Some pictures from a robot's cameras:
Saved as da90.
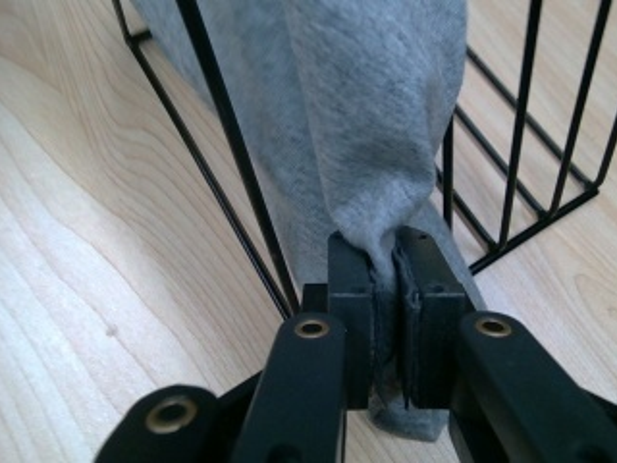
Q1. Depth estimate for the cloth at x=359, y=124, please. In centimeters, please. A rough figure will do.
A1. around 8 cm

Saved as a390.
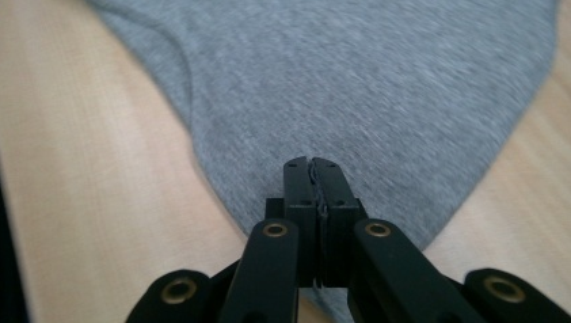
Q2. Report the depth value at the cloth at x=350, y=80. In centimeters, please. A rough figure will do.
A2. around 18 cm

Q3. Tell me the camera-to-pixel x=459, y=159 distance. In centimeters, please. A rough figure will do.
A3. around 17 cm

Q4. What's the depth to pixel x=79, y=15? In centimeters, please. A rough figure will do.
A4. around 19 cm

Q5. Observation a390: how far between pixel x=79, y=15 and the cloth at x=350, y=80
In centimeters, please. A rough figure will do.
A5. around 18 cm

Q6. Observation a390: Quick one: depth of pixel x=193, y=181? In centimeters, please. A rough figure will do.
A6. around 16 cm

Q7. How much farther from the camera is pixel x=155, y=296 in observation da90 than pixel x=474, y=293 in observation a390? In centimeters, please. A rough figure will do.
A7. 12 cm

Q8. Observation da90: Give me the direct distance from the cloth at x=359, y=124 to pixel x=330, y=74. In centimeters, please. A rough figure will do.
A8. around 1 cm

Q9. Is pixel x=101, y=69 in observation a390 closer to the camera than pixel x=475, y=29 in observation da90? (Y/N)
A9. Y

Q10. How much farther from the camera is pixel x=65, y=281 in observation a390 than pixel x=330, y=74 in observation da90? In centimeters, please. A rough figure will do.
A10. 7 cm

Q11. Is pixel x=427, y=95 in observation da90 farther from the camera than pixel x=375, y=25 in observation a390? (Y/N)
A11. N

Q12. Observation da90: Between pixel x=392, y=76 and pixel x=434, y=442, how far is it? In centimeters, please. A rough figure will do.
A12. around 14 cm

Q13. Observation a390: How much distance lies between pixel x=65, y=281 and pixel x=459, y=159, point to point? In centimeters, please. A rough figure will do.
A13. around 22 cm

